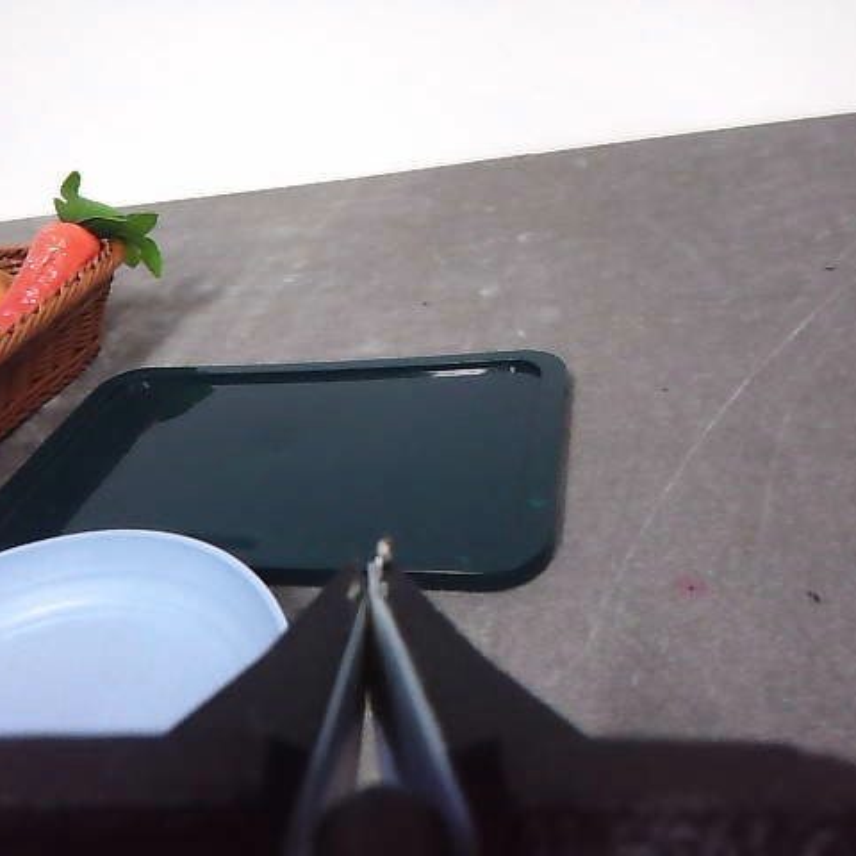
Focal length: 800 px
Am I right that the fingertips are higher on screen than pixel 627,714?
Yes.
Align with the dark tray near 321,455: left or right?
Left.
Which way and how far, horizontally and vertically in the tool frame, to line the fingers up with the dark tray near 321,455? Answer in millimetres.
Left 21 millimeters, down 76 millimeters.
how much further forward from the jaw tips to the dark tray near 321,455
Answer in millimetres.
228 millimeters.
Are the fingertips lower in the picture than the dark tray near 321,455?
Yes.
